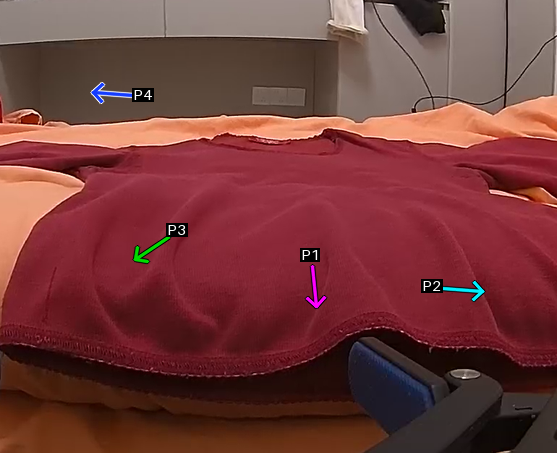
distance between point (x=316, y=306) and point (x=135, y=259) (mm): 102
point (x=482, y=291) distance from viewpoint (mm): 307
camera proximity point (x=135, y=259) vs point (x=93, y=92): point (x=135, y=259)
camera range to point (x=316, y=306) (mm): 283
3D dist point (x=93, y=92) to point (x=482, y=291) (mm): 2494
